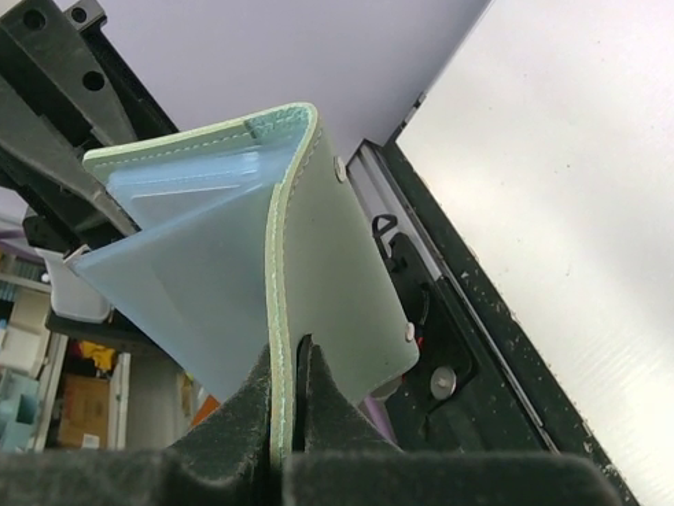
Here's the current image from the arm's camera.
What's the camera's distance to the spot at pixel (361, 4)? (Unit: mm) Around 627 mm
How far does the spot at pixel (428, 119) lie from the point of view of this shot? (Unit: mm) Around 627 mm
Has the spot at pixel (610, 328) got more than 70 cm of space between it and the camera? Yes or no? No
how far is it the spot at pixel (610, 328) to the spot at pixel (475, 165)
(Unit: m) Around 0.223 m
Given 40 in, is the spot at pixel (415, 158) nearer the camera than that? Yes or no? Yes
